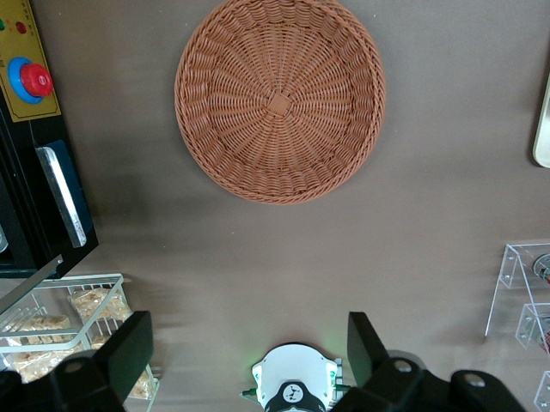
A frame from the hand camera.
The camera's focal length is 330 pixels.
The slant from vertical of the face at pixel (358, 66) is 34°.
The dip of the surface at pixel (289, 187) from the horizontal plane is 55°.
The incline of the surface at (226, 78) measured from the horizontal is 1°.
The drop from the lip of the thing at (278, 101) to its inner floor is 2 inches.
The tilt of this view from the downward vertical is 24°.
